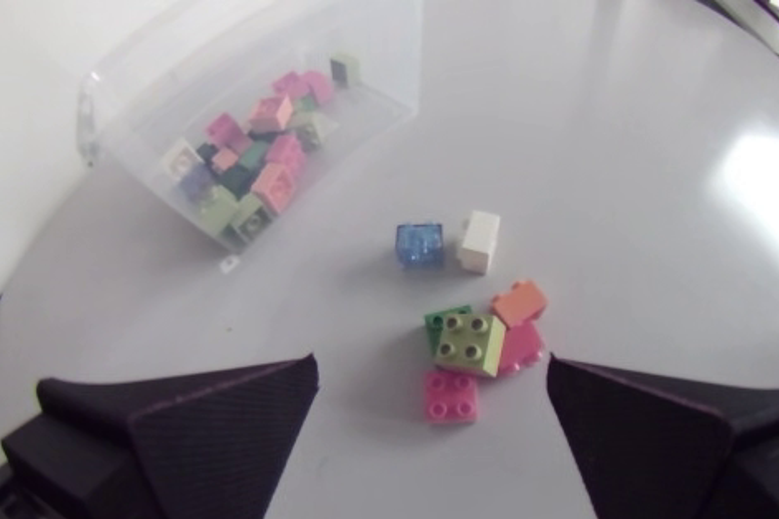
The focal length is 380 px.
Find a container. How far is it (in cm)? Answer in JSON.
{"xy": [301, 66], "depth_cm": 21.3}
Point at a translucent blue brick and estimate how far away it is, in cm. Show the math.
Position in the image: (419, 238)
Opposite edges: (395, 247), (442, 244)
Apparent span = √((442 − 395)² + (247 − 244)²) = 47 px
Real span ≈ 3.2 cm
Depth = focal length × real span ÷ apparent span = 380 × 3.2 ÷ 47 = 25.9 cm
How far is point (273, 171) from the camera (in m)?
0.269
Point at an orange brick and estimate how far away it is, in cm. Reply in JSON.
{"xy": [518, 306], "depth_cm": 22.7}
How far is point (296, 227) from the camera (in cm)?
30.5
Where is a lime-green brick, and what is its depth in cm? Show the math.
Position in the image: (473, 331)
Opposite edges: (440, 337), (502, 347)
Apparent span = √((502 − 440)² + (347 − 337)²) = 63 px
Real span ≈ 3.6 cm
Depth = focal length × real span ÷ apparent span = 380 × 3.6 ÷ 63 = 21.7 cm
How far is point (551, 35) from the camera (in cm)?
42.0
